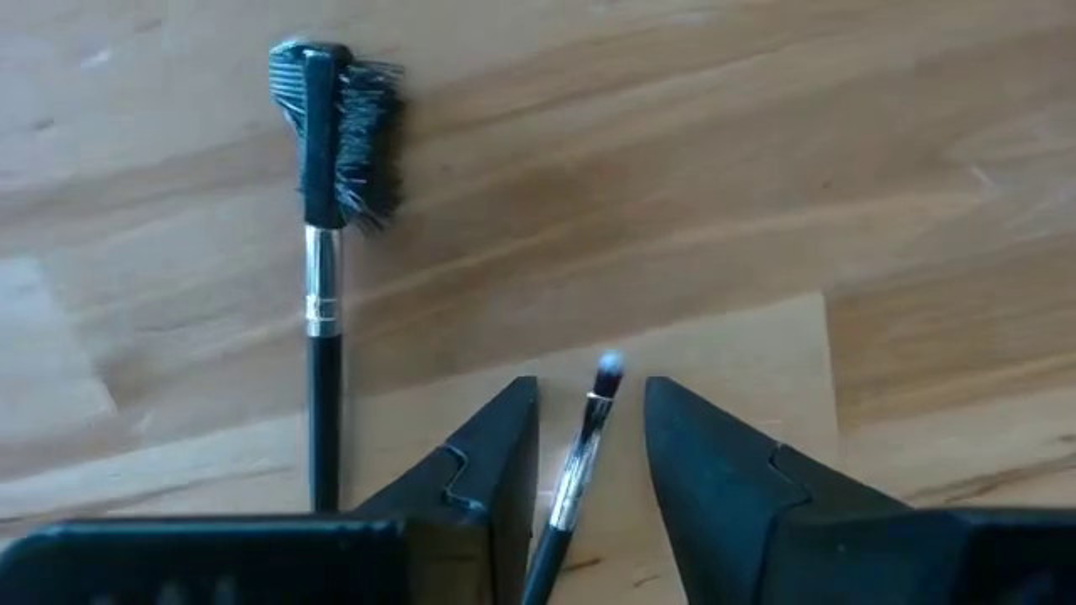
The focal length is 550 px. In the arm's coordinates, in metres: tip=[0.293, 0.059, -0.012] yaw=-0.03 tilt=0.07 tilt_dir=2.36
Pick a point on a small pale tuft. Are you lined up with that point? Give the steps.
Small pale tuft: pixel (611, 362)
Where the gripper would land: (600, 397)
Offset right in the image ≈ 0.002 m
Offset up in the image ≈ 0.008 m
Image right, in the arm's axes = (cos(yaw), sin(yaw)) = (cos(-0.03), sin(-0.03)) = (1.000, -0.030)
Image up, in the arm's axes = (-sin(yaw), cos(yaw)) = (0.030, 1.000)
Move = offset right × image right + offset up × image up = 0.002 × (1.000, -0.030) + 0.008 × (0.030, 1.000) = (0.002, 0.008) m
Goal = tip + move = (0.293, 0.059) + (0.002, 0.008) = (0.295, 0.067) m
Distance to move = √(0.002² + 0.008²) = 0.008 m
Lined up (within 0.02 m)? 0.008 < 0.02, so yes
